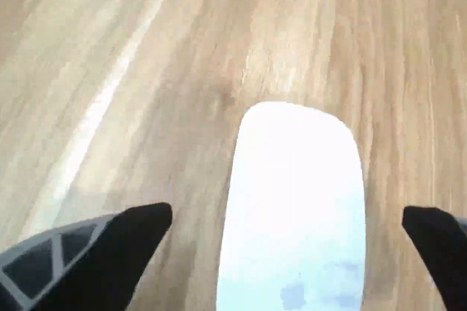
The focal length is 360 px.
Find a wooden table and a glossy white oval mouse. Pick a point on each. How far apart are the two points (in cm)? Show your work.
Wooden table: pixel (176, 10), depth ≈ 20.1 cm
Glossy white oval mouse: pixel (292, 237), depth ≈ 15.5 cm
Offset in the image plane ≈ 12.9 cm
Depth offset = 20.1 - 15.5 = 4.6 cm
Distance = √(offset in the image plane² + depth offset²) = √(12.9² + 4.6²) = 13.7 cm
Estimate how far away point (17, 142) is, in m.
0.144
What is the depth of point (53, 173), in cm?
14.3
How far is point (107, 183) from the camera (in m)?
0.147
